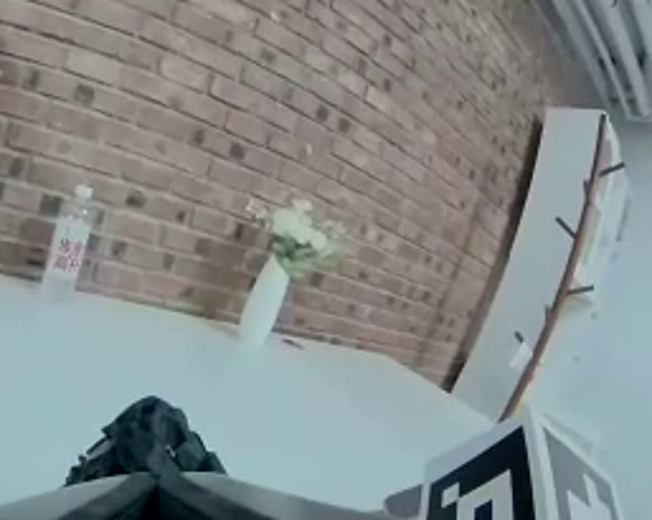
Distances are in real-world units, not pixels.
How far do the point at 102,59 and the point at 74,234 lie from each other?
359mm

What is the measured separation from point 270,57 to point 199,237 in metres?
0.450

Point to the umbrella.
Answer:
(148, 435)

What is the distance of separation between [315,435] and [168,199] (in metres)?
0.546

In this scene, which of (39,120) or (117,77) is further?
(117,77)

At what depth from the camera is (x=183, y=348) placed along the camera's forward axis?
642mm

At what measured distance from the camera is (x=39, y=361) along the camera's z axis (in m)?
0.362

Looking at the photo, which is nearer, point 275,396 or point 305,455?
point 305,455

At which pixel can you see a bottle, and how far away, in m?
[69, 239], 0.546 m

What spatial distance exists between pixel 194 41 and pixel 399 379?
0.980 m

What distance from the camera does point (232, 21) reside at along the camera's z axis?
0.774 meters

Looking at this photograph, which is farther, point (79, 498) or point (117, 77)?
point (117, 77)

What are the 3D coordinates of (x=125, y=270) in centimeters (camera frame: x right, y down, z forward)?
(-41.2, 1.8, 73.2)

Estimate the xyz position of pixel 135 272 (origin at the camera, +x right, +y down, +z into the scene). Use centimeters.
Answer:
(-39.6, 2.4, 75.0)

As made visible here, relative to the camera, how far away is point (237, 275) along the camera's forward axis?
92.3 cm

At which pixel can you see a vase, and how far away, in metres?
(270, 280), 0.812 metres

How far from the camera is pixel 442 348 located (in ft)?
5.444

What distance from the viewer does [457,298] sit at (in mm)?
1620

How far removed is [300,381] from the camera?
2.453 ft

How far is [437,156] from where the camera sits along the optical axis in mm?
1325
